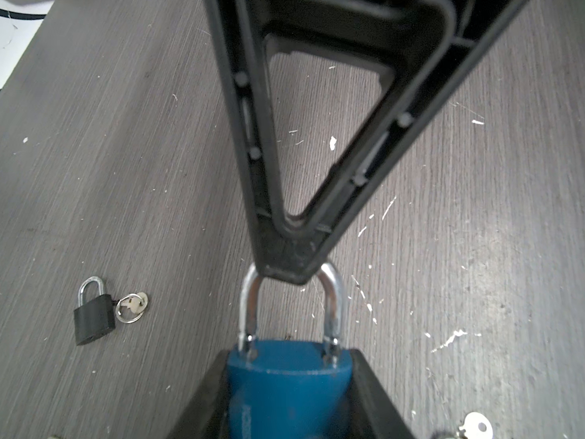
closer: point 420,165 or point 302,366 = point 302,366
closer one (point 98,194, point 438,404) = point 438,404
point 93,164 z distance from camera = 0.295 m
